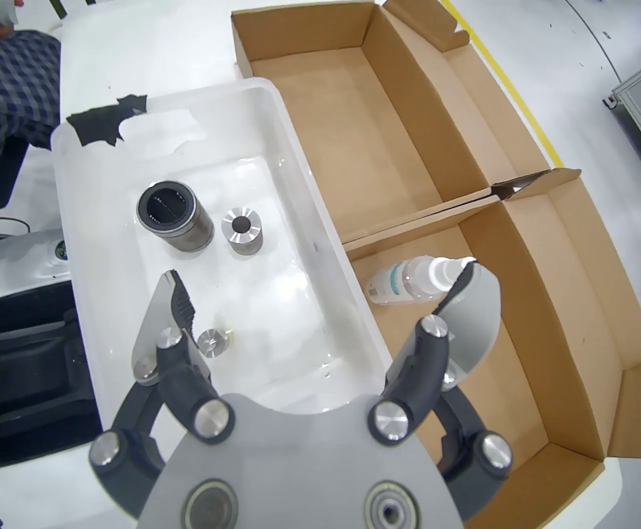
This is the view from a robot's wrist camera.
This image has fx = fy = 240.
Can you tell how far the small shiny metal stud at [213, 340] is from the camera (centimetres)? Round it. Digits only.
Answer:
21
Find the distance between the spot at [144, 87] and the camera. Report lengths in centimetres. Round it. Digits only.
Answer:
31
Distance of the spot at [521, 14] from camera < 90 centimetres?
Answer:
No
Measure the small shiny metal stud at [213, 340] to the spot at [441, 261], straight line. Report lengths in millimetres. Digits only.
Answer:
196
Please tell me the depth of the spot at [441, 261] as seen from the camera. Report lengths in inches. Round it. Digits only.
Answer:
7
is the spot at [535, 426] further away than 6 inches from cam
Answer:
Yes
